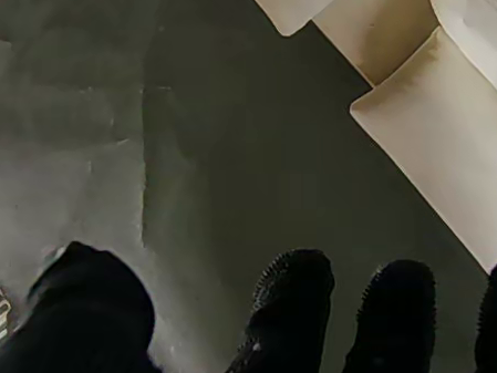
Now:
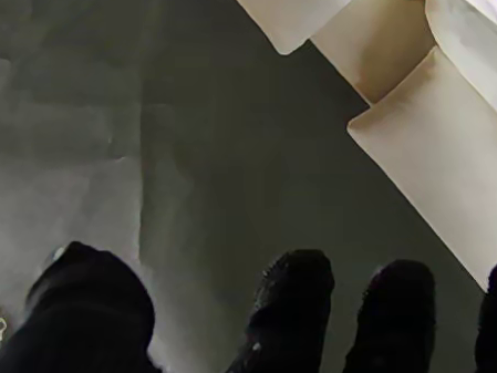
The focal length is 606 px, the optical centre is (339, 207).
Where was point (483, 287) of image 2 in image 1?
[485, 275]
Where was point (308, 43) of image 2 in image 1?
[310, 25]
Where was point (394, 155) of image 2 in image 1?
[397, 137]
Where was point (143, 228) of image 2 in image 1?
[146, 210]
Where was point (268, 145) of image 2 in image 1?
[270, 127]
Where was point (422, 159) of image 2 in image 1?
[424, 141]
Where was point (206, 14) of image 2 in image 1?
out of view
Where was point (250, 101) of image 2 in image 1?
[252, 83]
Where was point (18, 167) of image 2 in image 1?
[20, 150]
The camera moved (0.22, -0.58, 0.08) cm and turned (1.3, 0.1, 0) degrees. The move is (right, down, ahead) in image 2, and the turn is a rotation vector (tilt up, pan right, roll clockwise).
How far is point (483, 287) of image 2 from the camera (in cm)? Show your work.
Same point in image 1: (485, 275)
Lens distortion: small
Corrected for the turn = (485, 275) rotated by (-1.3, -0.1, 0) degrees = (484, 289)
Shift in y = 289 - 287 = 2 px, too small to triangulate
Depth by eye ≈ 64.9 cm
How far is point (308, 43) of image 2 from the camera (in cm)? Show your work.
Same point in image 1: (310, 25)
Lens distortion: small
Corrected for the turn = (310, 25) rotated by (-1.3, -0.1, 0) degrees = (309, 40)
Shift in y = 40 - 43 = -3 px, too small to triangulate
Depth by eye ≈ 75.2 cm
